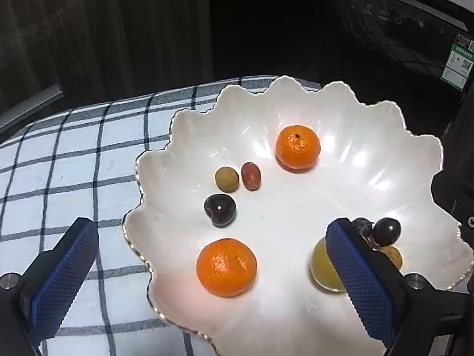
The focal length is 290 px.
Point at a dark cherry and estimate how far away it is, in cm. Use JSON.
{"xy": [220, 209], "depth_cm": 24.5}
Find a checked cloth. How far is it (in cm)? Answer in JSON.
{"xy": [44, 177], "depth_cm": 30.5}
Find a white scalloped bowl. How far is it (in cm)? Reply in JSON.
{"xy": [382, 144], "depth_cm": 26.6}
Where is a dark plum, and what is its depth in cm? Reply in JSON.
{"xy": [385, 230], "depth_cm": 20.6}
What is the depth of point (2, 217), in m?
0.26
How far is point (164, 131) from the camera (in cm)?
35.4
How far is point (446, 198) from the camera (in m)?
0.11
